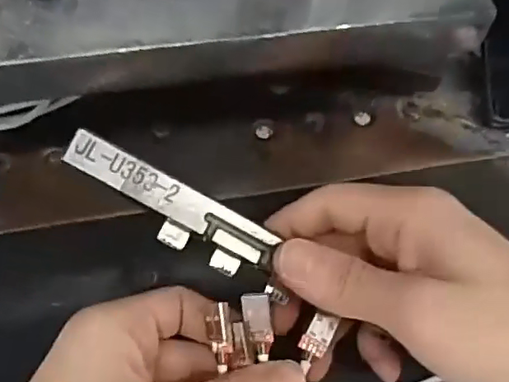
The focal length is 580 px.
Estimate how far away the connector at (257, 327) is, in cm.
23.9
